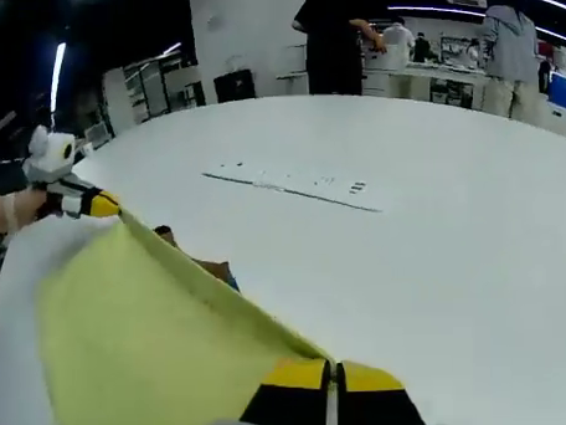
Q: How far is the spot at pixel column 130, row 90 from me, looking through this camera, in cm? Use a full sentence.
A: Seen from the camera, the spot at pixel column 130, row 90 lies at a depth of 438.3 centimetres.
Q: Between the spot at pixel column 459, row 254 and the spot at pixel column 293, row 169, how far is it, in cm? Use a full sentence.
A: The distance of the spot at pixel column 293, row 169 from the spot at pixel column 459, row 254 is about 24.1 centimetres.
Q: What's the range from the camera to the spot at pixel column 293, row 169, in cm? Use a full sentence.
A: From the lens, the spot at pixel column 293, row 169 is about 35.7 centimetres away.
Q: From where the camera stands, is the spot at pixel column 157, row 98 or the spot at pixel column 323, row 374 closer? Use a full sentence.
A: Of the two, the spot at pixel column 157, row 98 and the spot at pixel column 323, row 374, the one nearest the camera is the spot at pixel column 323, row 374.
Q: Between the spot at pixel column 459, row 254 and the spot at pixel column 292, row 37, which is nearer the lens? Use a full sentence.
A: Of the spot at pixel column 292, row 37 and the spot at pixel column 459, row 254, the one in front from the camera's view is the spot at pixel column 459, row 254.
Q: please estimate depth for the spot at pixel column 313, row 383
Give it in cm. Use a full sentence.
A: The depth at the spot at pixel column 313, row 383 is 8.2 centimetres.
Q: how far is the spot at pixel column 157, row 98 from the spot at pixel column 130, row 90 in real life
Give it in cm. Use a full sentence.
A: In the real scene, the spot at pixel column 130, row 90 and the spot at pixel column 157, row 98 are separated by 68.9 centimetres, point to point.
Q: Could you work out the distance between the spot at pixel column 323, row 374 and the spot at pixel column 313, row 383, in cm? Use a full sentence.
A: Measured point to point, the spot at pixel column 323, row 374 and the spot at pixel column 313, row 383 are 0.9 centimetres apart.
